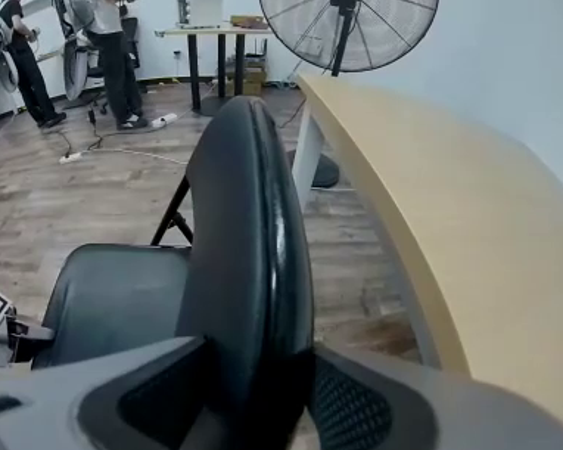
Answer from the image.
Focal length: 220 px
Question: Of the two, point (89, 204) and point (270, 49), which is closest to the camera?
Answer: point (89, 204)

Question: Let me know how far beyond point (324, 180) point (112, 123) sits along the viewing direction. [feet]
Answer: 0.9

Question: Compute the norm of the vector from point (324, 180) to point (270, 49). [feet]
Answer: 7.0

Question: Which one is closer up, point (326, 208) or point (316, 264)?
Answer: point (316, 264)

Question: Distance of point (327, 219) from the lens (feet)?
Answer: 4.2

